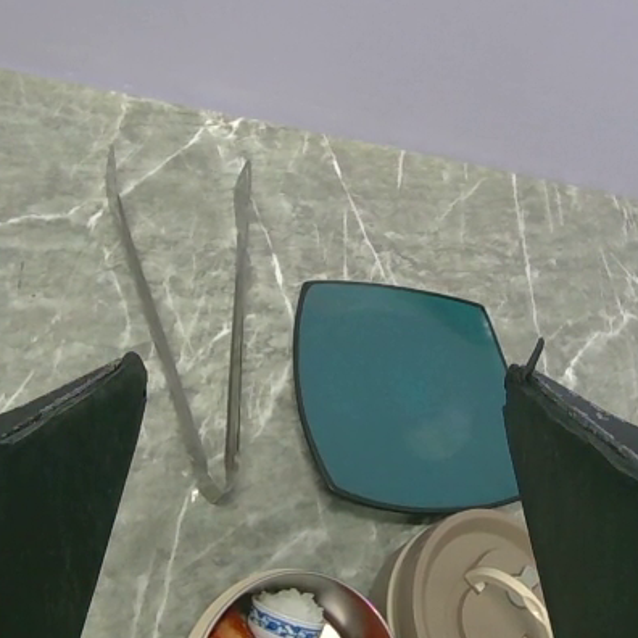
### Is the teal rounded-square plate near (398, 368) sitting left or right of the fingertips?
Right.

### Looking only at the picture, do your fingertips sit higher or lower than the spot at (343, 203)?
Lower.

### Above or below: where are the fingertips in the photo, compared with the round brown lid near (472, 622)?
Above.

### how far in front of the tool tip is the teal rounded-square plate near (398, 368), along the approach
0.187 m.

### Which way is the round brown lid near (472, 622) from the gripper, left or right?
Right.

